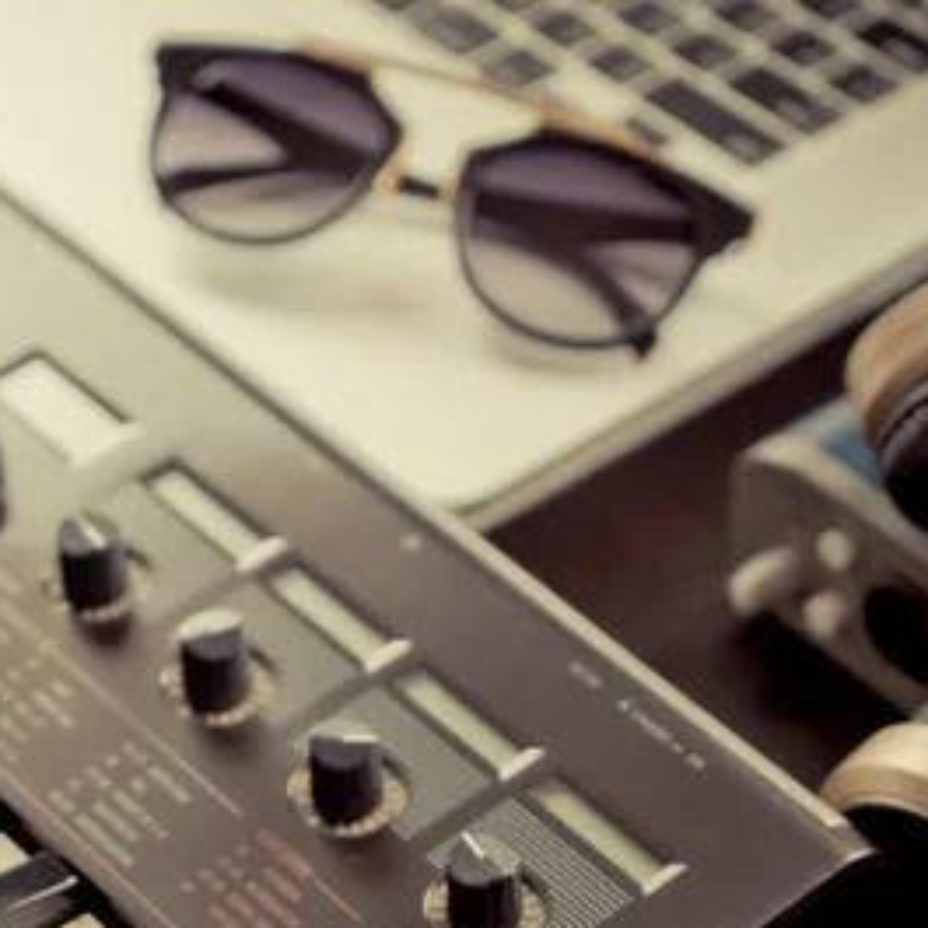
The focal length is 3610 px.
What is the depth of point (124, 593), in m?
0.738
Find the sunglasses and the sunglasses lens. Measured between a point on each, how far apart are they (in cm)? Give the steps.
Sunglasses: at (509, 197), depth ≈ 85.3 cm
Sunglasses lens: at (267, 145), depth ≈ 87.4 cm
Offset across the image ≈ 5.9 cm
Depth offset = 87.4 − 85.3 = 2.1 cm
Total distance = √(offset across the image² + depth offset²) = √(5.9² + 2.1²) = 6.3 cm
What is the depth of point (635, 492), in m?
0.853
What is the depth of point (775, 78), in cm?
90.6
